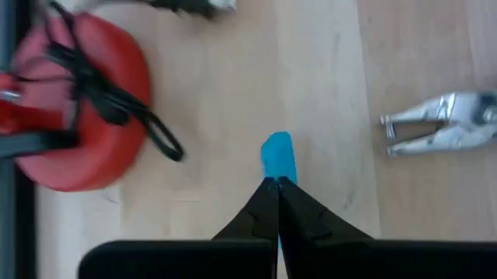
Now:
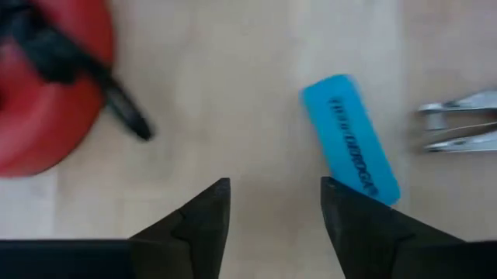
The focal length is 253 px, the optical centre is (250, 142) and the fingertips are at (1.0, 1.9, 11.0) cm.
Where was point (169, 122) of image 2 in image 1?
[196, 145]
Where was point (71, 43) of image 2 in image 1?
[127, 100]
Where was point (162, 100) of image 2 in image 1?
[189, 128]
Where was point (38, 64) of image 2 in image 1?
[106, 116]
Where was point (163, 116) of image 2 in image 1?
[191, 140]
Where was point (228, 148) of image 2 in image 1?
[243, 160]
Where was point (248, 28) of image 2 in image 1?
[248, 67]
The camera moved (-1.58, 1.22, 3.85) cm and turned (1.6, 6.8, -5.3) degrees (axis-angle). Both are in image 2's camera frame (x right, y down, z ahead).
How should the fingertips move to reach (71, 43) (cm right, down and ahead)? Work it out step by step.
Same point in image 1: (127, 100)
Lens distortion: small
Corrected for the turn = (127, 100) rotated by (-1.6, -6.8, 5.3) degrees = (93, 91)
Disparity in y = 91 - 43 = 48 px
Pixels from centre = 91 - 142 = -51 px
Depth = (focal length * move down - pixels from centre * move ahead) / disparity = (253 * 1.22 - (-51) * 3.85) / 48 = (308.66 - (-196.35)) / 48 = 505.01 / 48 = 10.5 cm
Right of the camera: about -7.6 cm
Down from the camera: about -4.2 cm
Offset = (right, down, depth) - fingertips = (-7.6, -4.2, 10.5) - (1.0, 1.9, 11.0) = (-8.6, -6.1, -0.5) cm
Between the fingers? no
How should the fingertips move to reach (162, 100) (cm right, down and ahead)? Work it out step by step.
Same point in image 1: (189, 128)
Lens distortion: small
Corrected for the turn = (189, 128) rotated by (-1.6, -6.8, 5.3) degrees = (158, 128)
Disparity in y = 128 - 100 = 28 px
Pixels from centre = 128 - 142 = -14 px
Depth = (focal length * move down - pixels from centre * move ahead) / disparity = (253 * 1.22 - (-14) * 3.85) / 28 = (308.66 - (-53.9)) / 28 = 362.56 / 28 = 12.9 cm
Right of the camera = (x - centre x) * depth / focal length = (162 - 250) * 12.9 / 253 = -4.5 cm
Down from the camera = (y - centre y) * depth / focal length = (100 - 142) * 12.9 / 253 = -2.1 cm
Offset = (right, down, depth) - fingertips = (-4.5, -2.1, 12.9) - (1.0, 1.9, 11.0) = (-5.5, -4.0, 1.9) cm
Between the fingers? no
